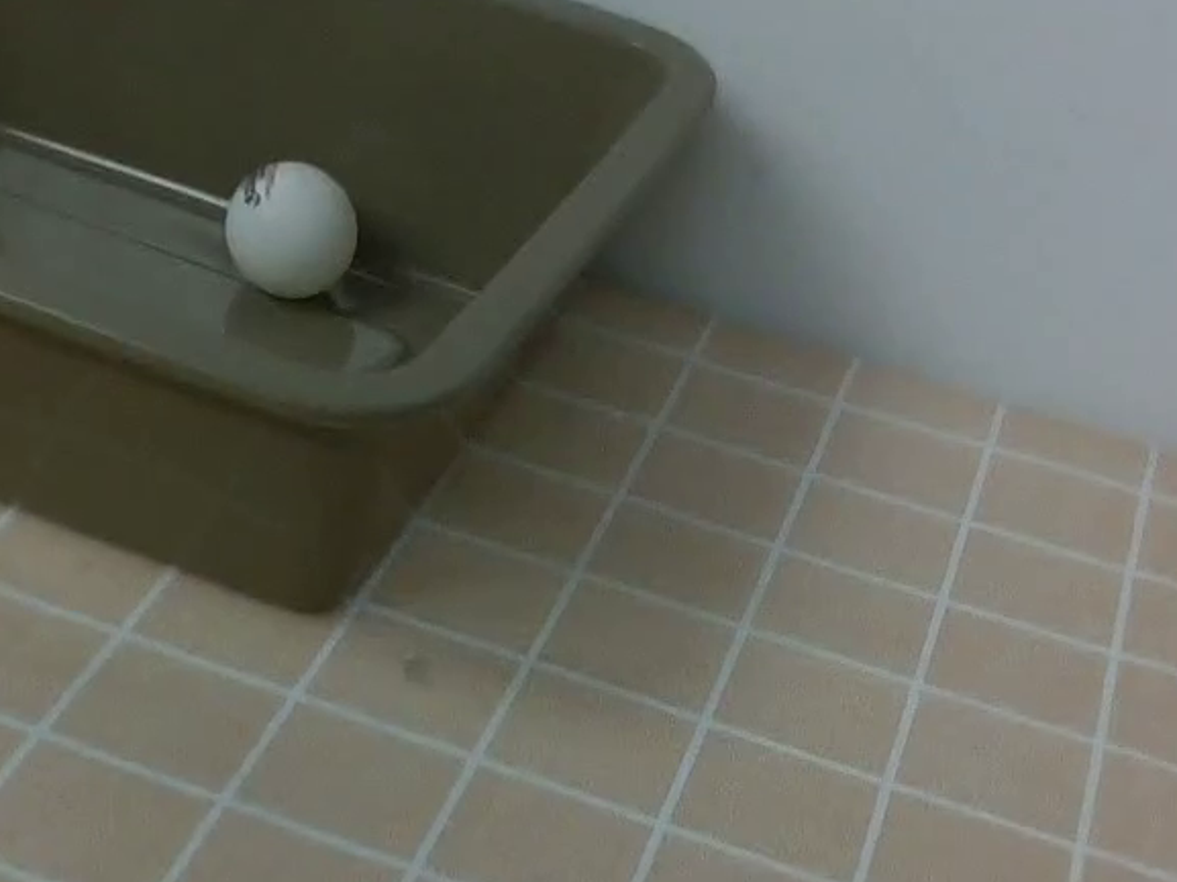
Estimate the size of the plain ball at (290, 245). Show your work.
True size ≈ 3.9 cm
Opposite edges: (290, 162), (290, 297)
Size in the image = 297 - 162 = 135 px
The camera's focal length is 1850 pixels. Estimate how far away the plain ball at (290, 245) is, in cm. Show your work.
Distance from the camera = focal length · true size / size in the image = 1850 · 3.9 / 135 = 53.4 cm
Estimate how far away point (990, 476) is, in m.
0.566
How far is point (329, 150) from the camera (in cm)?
59.2
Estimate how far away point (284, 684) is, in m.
0.457
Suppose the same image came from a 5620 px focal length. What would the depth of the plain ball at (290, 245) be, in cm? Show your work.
Distance from the camera = focal length · true size / size in the image = 5620 · 3.9 / 135 = 162.4 cm
